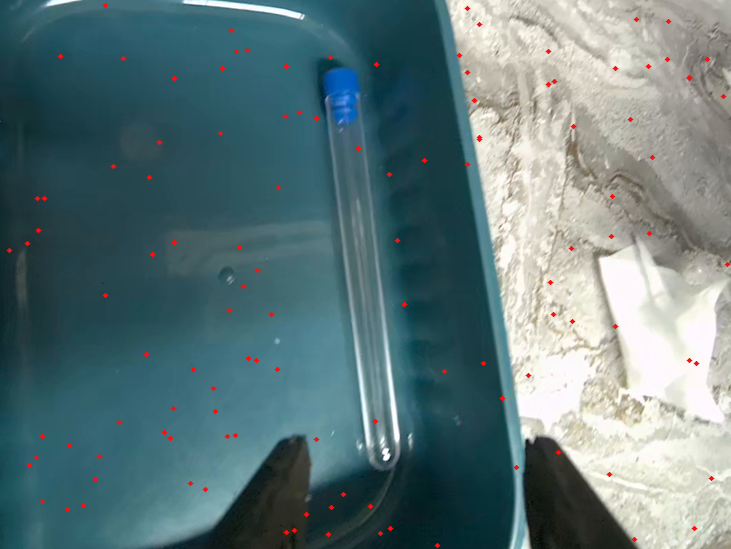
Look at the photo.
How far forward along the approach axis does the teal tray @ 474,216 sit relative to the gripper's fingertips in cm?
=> The approach-axis offset between the TCP and the teal tray @ 474,216 is 8 cm.
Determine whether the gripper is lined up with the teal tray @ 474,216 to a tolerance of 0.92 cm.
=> no
